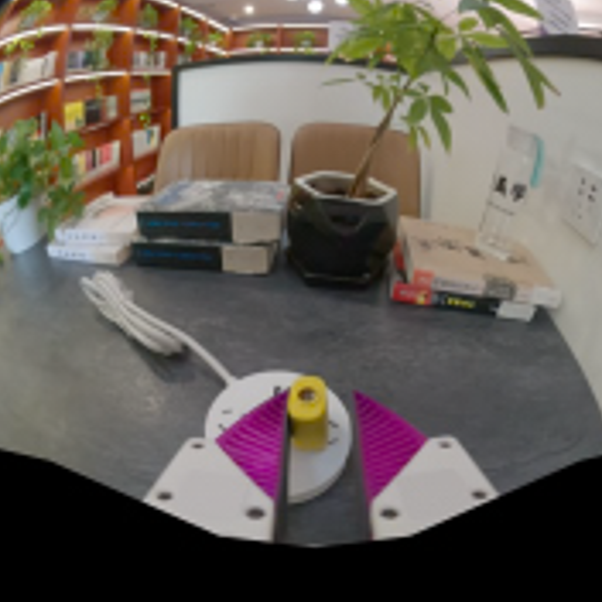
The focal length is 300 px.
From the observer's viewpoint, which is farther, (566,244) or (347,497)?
(566,244)

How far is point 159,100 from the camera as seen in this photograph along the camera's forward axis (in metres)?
2.340

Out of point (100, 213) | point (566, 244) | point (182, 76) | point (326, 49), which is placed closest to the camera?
point (566, 244)

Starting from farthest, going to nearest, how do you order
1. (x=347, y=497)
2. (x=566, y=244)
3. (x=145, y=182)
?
(x=145, y=182)
(x=566, y=244)
(x=347, y=497)

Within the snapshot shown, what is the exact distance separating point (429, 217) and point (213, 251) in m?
0.797

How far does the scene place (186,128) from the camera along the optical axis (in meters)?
0.767

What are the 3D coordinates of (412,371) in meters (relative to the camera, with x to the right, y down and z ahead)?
(0.105, 0.068, 0.266)

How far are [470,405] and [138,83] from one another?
10.317 feet

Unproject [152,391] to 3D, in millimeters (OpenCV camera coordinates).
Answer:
(-133, 83, 236)

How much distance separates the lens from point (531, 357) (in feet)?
0.882

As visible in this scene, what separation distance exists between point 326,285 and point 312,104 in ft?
3.753

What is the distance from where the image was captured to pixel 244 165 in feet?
2.625

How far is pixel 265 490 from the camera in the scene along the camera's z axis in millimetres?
79

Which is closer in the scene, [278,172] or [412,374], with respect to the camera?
[412,374]

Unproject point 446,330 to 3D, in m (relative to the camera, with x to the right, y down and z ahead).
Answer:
(0.164, 0.036, 0.312)

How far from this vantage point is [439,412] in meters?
0.229

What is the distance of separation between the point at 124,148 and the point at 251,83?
1.604 meters

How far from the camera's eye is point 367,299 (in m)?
0.352

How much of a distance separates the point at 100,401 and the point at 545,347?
0.495m

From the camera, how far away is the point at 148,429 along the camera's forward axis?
20.6cm

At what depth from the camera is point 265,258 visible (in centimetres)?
37.0

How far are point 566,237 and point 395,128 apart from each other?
1100 mm

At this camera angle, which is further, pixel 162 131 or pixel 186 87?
pixel 162 131
